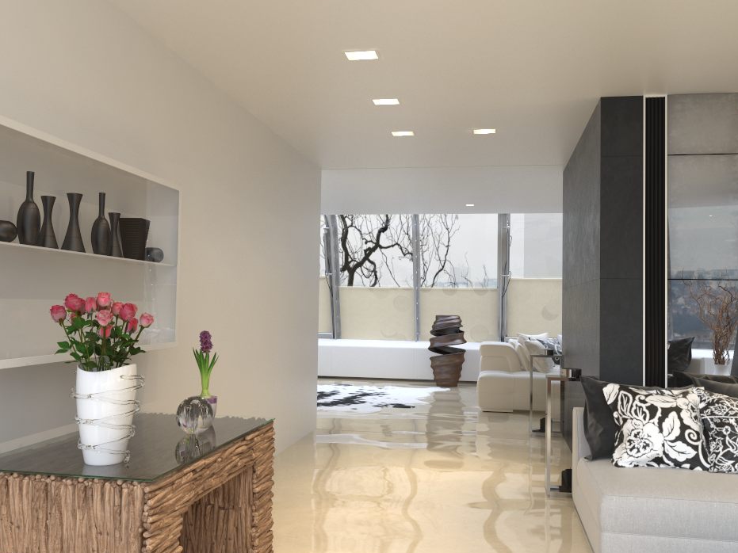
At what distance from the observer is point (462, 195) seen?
31.5 ft

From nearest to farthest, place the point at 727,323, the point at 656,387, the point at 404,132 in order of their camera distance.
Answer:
the point at 656,387, the point at 727,323, the point at 404,132

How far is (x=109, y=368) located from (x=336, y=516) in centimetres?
244

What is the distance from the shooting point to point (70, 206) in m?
2.97

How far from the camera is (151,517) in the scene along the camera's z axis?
244 centimetres

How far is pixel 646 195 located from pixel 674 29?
4.65 feet

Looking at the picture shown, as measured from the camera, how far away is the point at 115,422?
263cm

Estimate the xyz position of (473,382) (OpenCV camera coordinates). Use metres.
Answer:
(1.92, 1.95, 12.93)

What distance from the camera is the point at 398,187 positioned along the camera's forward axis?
9045mm

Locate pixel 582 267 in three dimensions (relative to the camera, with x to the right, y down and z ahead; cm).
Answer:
(183, -8, 604)

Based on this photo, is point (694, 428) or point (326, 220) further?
point (326, 220)

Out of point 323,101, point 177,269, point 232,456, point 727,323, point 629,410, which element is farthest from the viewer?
point 323,101

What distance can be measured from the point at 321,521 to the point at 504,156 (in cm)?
419

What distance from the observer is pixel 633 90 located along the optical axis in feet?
16.1

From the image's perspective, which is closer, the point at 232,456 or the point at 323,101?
the point at 232,456

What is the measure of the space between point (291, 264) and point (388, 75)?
8.52 ft

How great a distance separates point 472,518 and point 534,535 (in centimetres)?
46

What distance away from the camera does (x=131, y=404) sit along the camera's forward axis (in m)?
2.68

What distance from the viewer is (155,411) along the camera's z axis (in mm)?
4095

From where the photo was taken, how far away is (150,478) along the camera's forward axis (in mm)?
2439

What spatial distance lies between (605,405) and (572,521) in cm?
79

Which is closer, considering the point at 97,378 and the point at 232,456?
the point at 97,378

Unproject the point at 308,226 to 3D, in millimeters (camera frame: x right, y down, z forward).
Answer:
(-637, -523, 7423)
